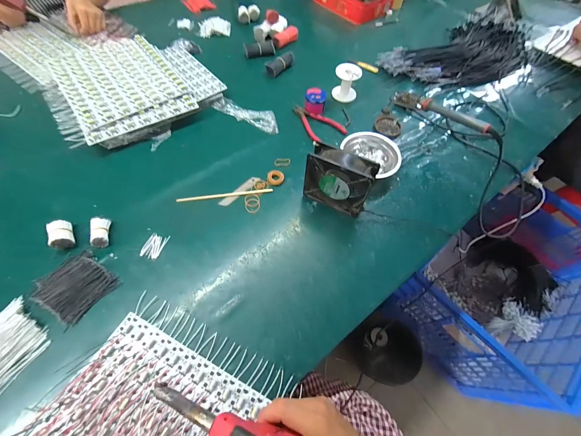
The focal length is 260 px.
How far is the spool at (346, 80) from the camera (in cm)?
68.0
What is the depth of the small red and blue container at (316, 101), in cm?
65.2
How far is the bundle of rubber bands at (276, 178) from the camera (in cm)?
55.3
